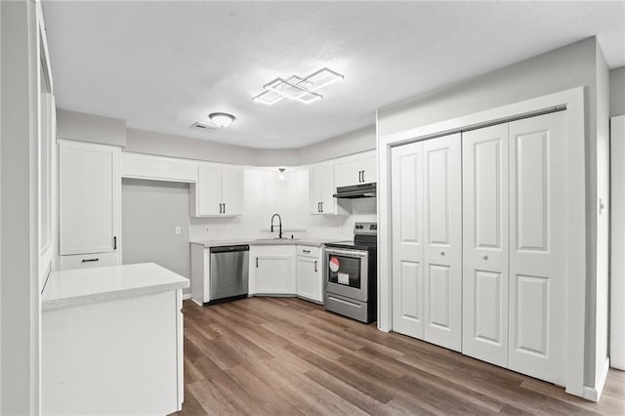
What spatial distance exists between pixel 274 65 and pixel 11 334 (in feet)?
7.43

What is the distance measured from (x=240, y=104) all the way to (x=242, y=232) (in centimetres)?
274

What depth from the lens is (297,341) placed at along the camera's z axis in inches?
133

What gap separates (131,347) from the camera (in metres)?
1.89

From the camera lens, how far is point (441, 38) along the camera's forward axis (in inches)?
88.1

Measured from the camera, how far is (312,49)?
7.66 feet

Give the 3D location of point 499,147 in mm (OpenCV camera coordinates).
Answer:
(1571, -505, 2756)

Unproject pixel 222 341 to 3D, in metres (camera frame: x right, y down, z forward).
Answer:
(-0.93, 1.37, 3.37)

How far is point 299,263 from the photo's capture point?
5.11 meters

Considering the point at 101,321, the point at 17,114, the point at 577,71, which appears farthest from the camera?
the point at 577,71

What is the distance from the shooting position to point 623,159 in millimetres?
2668

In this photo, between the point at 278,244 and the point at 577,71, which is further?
the point at 278,244

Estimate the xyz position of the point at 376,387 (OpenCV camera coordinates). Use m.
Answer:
(0.48, 1.34, 2.45)

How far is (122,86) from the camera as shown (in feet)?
9.87

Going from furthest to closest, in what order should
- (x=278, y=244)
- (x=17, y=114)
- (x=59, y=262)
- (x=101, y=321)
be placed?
(x=278, y=244) > (x=59, y=262) > (x=101, y=321) > (x=17, y=114)

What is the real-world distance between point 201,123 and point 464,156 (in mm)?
3062

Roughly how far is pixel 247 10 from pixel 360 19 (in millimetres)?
678

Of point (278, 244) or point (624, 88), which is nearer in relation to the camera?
point (624, 88)

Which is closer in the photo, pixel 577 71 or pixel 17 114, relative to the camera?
pixel 17 114

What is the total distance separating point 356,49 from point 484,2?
824 millimetres

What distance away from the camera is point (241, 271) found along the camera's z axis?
16.6ft

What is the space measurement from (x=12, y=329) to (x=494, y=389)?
2827mm

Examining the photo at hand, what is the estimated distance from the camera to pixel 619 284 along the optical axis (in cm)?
268
